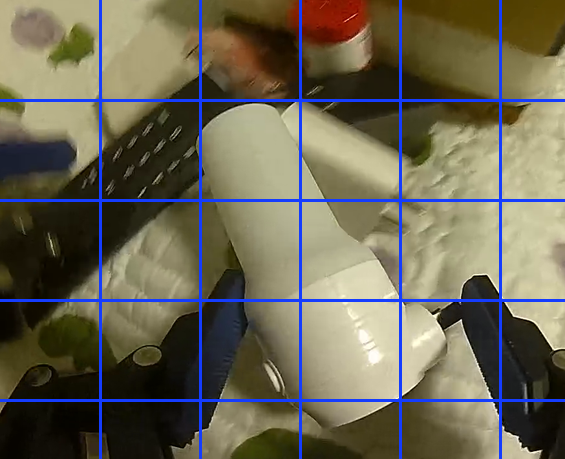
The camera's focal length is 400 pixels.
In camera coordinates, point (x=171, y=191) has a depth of 0.166 m.
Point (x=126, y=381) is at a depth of 0.073 m.
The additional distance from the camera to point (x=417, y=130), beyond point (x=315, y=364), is 0.092 m.
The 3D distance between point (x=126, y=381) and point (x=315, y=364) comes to 0.044 m.
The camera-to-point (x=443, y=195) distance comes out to 0.168 m.
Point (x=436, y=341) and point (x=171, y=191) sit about 0.120 m from each other.
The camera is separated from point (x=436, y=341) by 0.097 m.
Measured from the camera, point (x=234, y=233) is 0.119 m away.
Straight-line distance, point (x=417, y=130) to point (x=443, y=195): 0.038 m.
